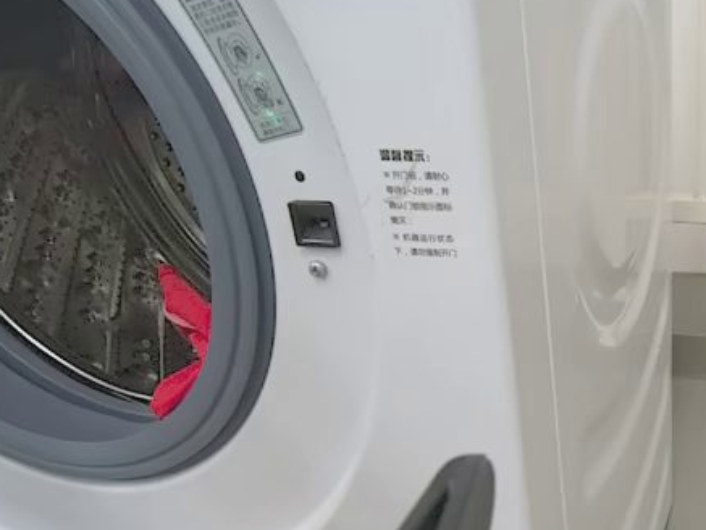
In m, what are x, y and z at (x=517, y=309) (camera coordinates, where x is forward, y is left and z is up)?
(0.347, -0.069, -0.019)

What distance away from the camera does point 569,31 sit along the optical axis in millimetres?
386

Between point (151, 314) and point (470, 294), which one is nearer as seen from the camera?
point (470, 294)

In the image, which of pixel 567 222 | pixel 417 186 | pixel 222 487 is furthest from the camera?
pixel 222 487

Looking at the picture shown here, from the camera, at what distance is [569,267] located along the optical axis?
403 mm

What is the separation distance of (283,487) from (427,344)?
152 millimetres

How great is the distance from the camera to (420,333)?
360 millimetres

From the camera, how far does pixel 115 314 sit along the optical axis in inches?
27.54

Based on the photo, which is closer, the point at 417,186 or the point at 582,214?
the point at 417,186

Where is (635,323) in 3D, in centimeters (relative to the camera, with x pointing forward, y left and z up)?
(55.3, -19.9, -4.1)

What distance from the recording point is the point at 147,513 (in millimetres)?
529

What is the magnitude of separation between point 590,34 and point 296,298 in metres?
0.203

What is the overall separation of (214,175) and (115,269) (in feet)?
1.132

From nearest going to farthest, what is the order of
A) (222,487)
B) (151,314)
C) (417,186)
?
(417,186)
(222,487)
(151,314)

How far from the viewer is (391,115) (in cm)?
33.1

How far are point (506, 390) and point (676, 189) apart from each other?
33.31 inches

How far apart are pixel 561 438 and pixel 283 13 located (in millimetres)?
238

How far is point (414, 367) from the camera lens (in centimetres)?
36.8

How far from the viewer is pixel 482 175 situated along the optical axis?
0.320m

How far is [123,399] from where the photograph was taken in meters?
0.597

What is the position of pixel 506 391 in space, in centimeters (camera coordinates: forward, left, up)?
(34.9, -6.5, -5.6)

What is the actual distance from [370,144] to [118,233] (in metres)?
0.452
